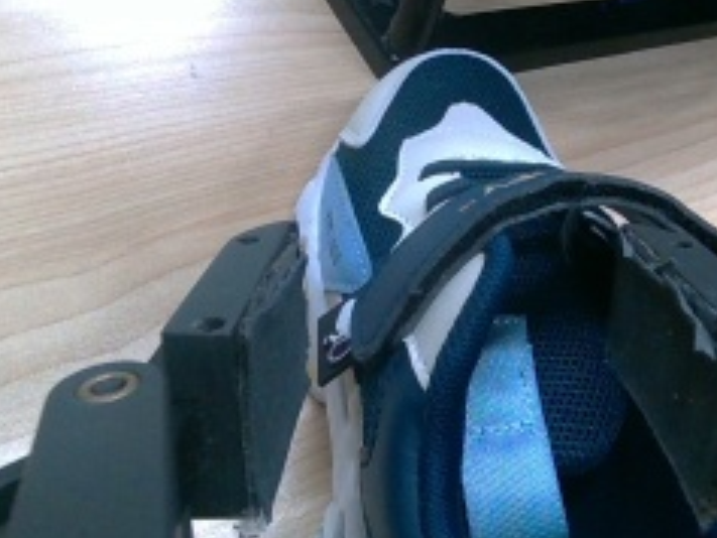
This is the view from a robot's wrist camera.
### So which is further, pixel (267, 270) or pixel (195, 225)?
(1) pixel (267, 270) (2) pixel (195, 225)
(2)

### Distance from pixel (210, 161) to pixel (195, 225)?
(1) 2.7 centimeters (2) 1.4 centimeters
(1)

### Ranking pixel (597, 267) and pixel (470, 101) by distance from the camera, which comes out farther?
(1) pixel (470, 101) (2) pixel (597, 267)
(1)

### Please report the distance between the lens and pixel (210, 161).
(1) 42.9 centimeters (2) 23.3 centimeters
(2)

### Who's farther from the camera here, pixel (573, 343) or pixel (176, 122)?
(1) pixel (176, 122) (2) pixel (573, 343)
(1)

### Checking: how far is pixel (176, 122) from pixel (470, 101)?
(1) 1.8 centimeters (2) 5.8 centimeters (3) 10.4 centimeters (4) 3.2 centimeters
(3)

### How much distance lies between pixel (267, 270) and pixel (573, 343), point to point?
(1) 32.1 centimeters (2) 16.1 centimeters (3) 8.0 centimeters (4) 64.0 centimeters
(3)

